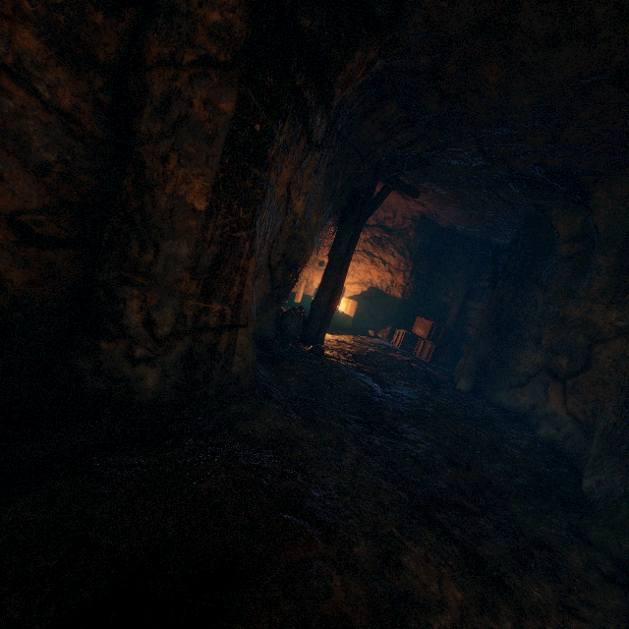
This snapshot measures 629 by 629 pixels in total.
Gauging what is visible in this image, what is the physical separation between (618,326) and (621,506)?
2796mm

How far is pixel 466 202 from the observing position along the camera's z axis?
777 centimetres

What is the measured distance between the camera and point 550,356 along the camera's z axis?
6074 millimetres

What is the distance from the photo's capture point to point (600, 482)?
418 cm

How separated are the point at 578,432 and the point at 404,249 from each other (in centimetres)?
757

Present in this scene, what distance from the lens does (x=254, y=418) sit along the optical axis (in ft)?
10.6

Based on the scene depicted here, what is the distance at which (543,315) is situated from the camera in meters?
6.34

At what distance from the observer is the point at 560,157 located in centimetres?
472

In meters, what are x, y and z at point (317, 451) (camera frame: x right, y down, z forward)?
(0.03, 1.33, 3.04)

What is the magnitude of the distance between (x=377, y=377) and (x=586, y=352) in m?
3.51

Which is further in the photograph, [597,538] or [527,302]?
[527,302]

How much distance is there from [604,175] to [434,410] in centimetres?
436

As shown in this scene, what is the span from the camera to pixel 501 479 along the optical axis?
395cm

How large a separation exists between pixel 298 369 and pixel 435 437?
2.30 meters

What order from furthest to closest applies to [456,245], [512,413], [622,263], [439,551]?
[456,245] > [512,413] > [622,263] > [439,551]

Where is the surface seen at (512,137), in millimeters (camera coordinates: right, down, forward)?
(2947, -2640, 4680)

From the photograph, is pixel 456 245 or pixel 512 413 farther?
pixel 456 245

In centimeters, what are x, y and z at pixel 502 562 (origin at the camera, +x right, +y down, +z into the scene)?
(147, 193, 245)

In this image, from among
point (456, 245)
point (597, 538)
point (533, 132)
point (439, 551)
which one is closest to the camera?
point (439, 551)

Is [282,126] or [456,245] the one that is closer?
[282,126]

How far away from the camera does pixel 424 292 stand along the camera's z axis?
1166 cm

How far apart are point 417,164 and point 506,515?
20.1 feet

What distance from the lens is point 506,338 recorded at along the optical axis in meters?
8.16
